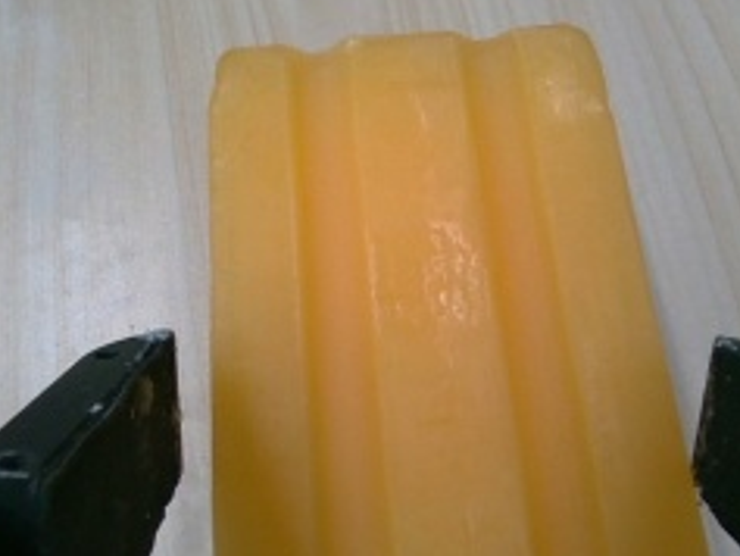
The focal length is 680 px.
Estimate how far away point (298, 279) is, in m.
0.11
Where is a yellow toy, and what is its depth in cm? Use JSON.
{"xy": [451, 367], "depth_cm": 10.6}
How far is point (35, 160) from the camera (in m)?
0.22
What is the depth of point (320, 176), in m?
0.12
